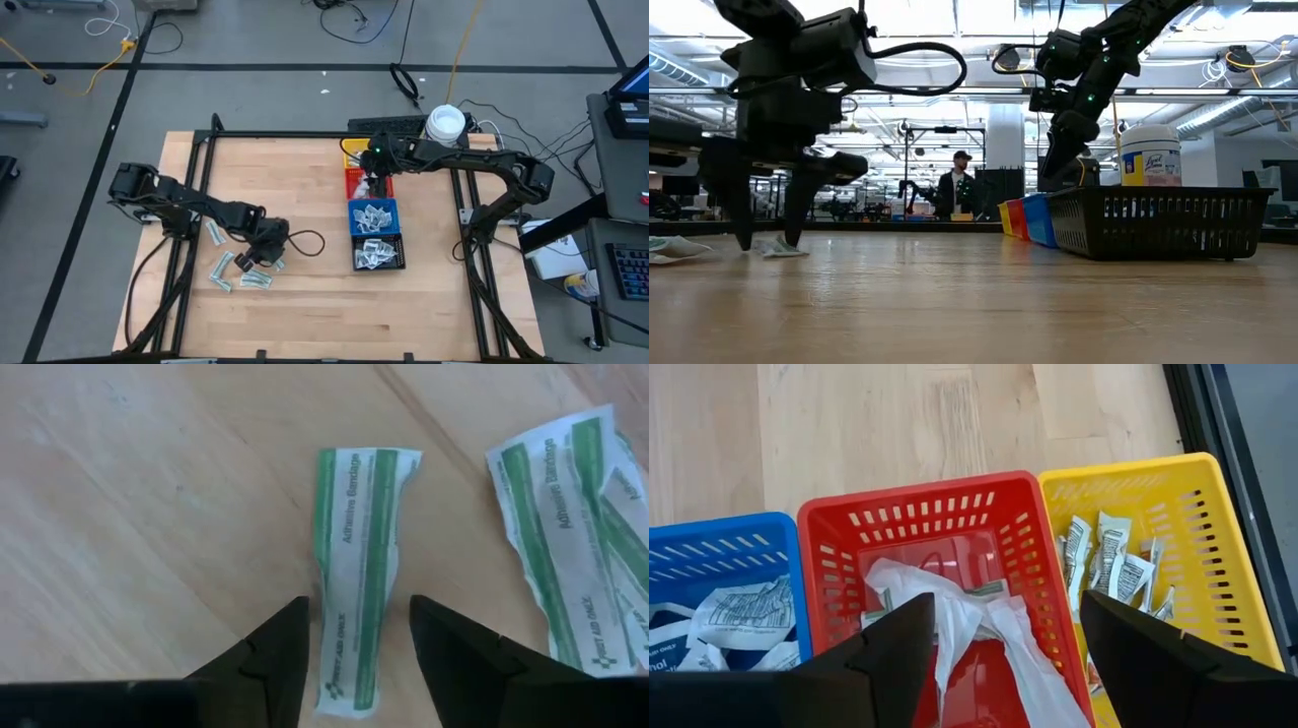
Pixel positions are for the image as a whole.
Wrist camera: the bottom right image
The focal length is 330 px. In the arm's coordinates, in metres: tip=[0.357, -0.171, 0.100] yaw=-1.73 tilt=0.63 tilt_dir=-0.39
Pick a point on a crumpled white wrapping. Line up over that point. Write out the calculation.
Crumpled white wrapping: pixel (955, 617)
Where the gripper would land: (970, 615)
Error right in the picture ≈ -0.009 m
Error up in the picture ≈ -0.001 m
Picture right, in the arm's axes = (cos(yaw), sin(yaw)) = (cos(-1.73), sin(-1.73)) = (-0.159, -0.987)
Picture up, in the arm's axes = (-sin(yaw), cos(yaw)) = (0.987, -0.159)
Move = error right × picture right + error up × picture up = -0.009 × (-0.159, -0.987) + (-0.001) × (0.987, -0.159) = (0.000, 0.009) m
Goal = tip + move = (0.357, -0.171) + (0.000, 0.009) = (0.357, -0.162) m
Distance to move = √(0.000² + 0.009²) = 0.009 m
Already lined up (within 0.02 m)? 0.009 < 0.02, so yes
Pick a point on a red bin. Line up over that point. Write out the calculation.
Red bin: pixel (918, 516)
Where the gripper would land: (970, 615)
Error right in the picture ≈ -0.032 m
Error up in the picture ≈ 0.052 m
Picture right, in the arm's axes = (cos(yaw), sin(yaw)) = (cos(-1.73), sin(-1.73)) = (-0.159, -0.987)
Picture up, in the arm's axes = (-sin(yaw), cos(yaw)) = (0.987, -0.159)
Move = error right × picture right + error up × picture up = -0.032 × (-0.159, -0.987) + 0.052 × (0.987, -0.159) = (0.056, 0.023) m
Goal = tip + move = (0.357, -0.171) + (0.056, 0.023) = (0.413, -0.148) m
Distance to move = √(0.056² + 0.023²) = 0.061 m
Already lined up (within 0.02 m)? 0.061 ≥ 0.02, so no
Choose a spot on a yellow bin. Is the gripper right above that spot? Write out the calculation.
Yellow bin: pixel (1156, 497)
Where the gripper would land: (970, 615)
Error right in the picture ≈ 0.121 m
Error up in the picture ≈ 0.077 m
Picture right, in the arm's axes = (cos(yaw), sin(yaw)) = (cos(-1.73), sin(-1.73)) = (-0.159, -0.987)
Picture up, in the arm's axes = (-sin(yaw), cos(yaw)) = (0.987, -0.159)
Move = error right × picture right + error up × picture up = 0.121 × (-0.159, -0.987) + 0.077 × (0.987, -0.159) = (0.057, -0.132) m
Goal = tip + move = (0.357, -0.171) + (0.057, -0.132) = (0.414, -0.303) m
Distance to move = √(0.057² + (-0.132)²) = 0.144 m
Lined up (within 0.02 m)? 0.144 ≥ 0.02, so no
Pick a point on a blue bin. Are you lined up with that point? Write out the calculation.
Blue bin: pixel (710, 546)
Where the gripper would land: (970, 615)
Error right in the picture ≈ -0.124 m
Error up in the picture ≈ 0.028 m
Picture right, in the arm's axes = (cos(yaw), sin(yaw)) = (cos(-1.73), sin(-1.73)) = (-0.159, -0.987)
Picture up, in the arm's axes = (-sin(yaw), cos(yaw)) = (0.987, -0.159)
Move = error right × picture right + error up × picture up = -0.124 × (-0.159, -0.987) + 0.028 × (0.987, -0.159) = (0.047, 0.118) m
Goal = tip + move = (0.357, -0.171) + (0.047, 0.118) = (0.404, -0.053) m
Distance to move = √(0.047² + 0.118²) = 0.127 m
Lined up (within 0.02 m)? 0.127 ≥ 0.02, so no
